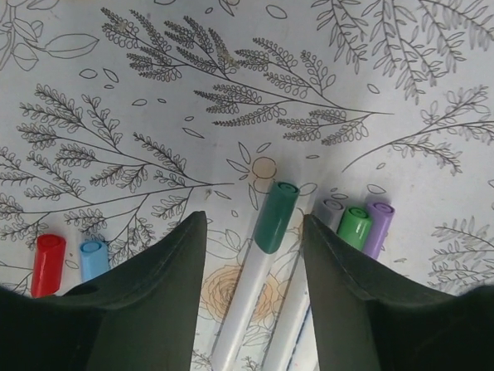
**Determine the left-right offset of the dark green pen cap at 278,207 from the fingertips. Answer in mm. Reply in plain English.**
The lateral offset of the dark green pen cap at 278,207 from the gripper fingertips is 9mm right.

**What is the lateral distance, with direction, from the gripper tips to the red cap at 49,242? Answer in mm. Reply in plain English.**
In the left-right direction, the red cap at 49,242 is displaced from the claw by 96mm left.

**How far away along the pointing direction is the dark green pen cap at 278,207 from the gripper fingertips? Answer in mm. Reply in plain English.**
The axial distance from the jaws to the dark green pen cap at 278,207 is 7mm.

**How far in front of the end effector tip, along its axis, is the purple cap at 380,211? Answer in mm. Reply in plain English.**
The gripper's remaining advance to be level with the purple cap at 380,211 is 6mm.

